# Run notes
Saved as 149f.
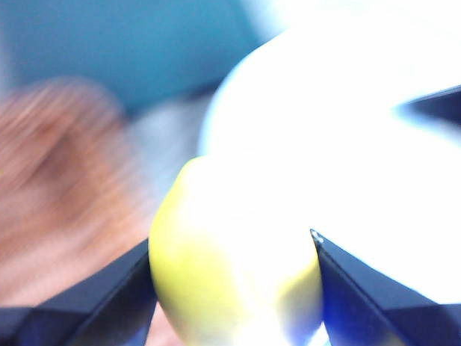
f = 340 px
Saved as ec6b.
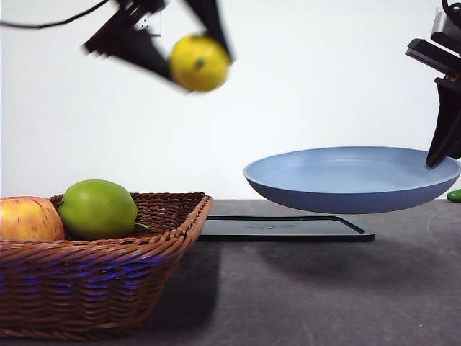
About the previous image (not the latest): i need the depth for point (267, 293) About 9.0 centimetres
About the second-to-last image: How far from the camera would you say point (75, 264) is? About 27.1 centimetres
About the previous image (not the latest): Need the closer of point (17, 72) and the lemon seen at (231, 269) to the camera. The lemon seen at (231, 269)
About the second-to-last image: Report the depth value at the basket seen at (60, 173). About 27.4 centimetres
